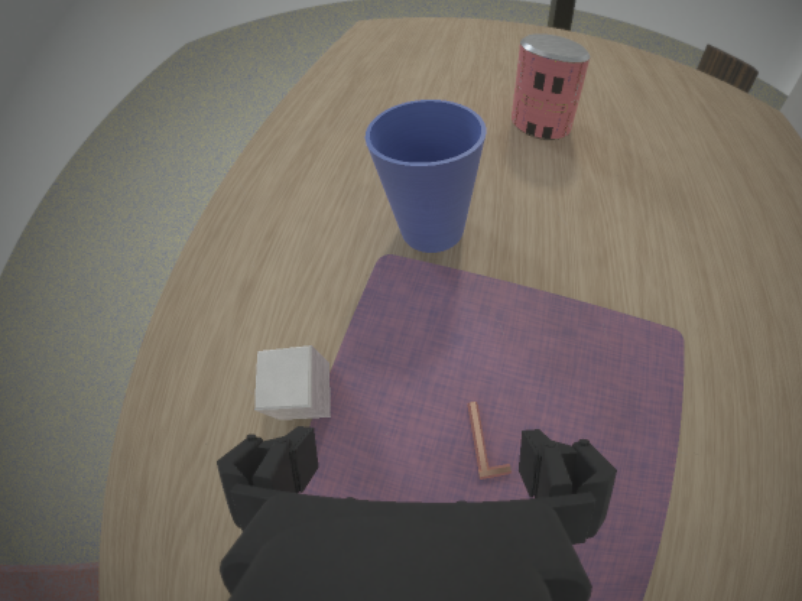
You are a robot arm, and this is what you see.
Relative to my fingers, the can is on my right.
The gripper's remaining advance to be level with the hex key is 6.1 centimetres.
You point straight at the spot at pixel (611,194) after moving 19.1 centimetres to the right and 17.5 centimetres up.
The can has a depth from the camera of 28.7 centimetres.
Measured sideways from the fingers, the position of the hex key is 3.9 centimetres to the right.
